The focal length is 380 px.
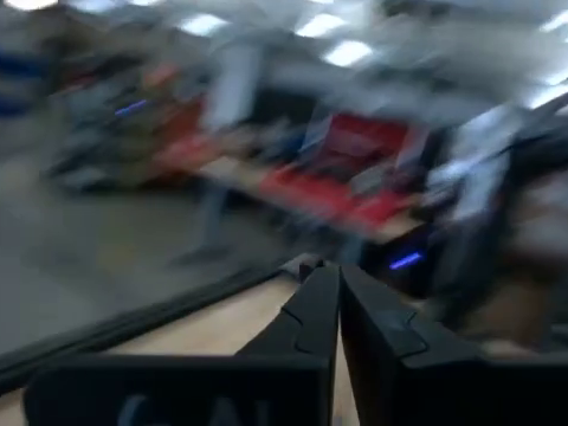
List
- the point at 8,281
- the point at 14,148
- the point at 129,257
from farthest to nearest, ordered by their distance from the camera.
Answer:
1. the point at 14,148
2. the point at 129,257
3. the point at 8,281

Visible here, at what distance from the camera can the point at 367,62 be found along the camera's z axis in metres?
3.35

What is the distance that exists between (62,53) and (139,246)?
186.8cm

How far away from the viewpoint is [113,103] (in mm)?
3483

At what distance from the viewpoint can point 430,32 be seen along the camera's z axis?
3042 millimetres

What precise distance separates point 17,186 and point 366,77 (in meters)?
3.06

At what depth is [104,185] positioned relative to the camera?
363.3 cm

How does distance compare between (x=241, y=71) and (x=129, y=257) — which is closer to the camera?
(x=129, y=257)

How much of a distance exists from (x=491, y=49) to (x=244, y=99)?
206.5cm

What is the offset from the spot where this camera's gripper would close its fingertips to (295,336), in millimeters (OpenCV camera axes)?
(-15, 1, -44)

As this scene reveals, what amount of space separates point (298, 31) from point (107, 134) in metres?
1.94

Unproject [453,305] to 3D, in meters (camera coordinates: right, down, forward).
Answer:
(0.321, 0.175, 0.701)

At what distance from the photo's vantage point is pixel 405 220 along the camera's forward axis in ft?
8.00

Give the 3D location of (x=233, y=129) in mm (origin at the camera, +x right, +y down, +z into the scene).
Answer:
(-453, -761, 3539)

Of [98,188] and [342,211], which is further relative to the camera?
[98,188]

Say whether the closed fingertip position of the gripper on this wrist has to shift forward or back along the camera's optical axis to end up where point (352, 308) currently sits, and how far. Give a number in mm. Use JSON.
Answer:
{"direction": "back", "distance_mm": 22}

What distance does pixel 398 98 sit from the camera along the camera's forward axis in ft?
10.86

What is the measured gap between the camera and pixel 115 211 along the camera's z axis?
3.30 m

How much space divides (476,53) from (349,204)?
171.8cm

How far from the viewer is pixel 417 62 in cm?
321.6

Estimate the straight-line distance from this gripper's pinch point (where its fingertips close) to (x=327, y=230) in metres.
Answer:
3.51

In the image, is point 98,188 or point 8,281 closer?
point 8,281

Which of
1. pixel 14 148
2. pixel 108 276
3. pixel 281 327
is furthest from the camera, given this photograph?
pixel 14 148

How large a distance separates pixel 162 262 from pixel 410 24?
2714mm

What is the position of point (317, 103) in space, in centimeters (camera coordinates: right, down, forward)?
(30.9, -98.7, 345.4)

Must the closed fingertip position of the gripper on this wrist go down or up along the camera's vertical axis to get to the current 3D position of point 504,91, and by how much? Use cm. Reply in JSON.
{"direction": "up", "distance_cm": 95.9}

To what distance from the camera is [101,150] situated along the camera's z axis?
3.55 metres
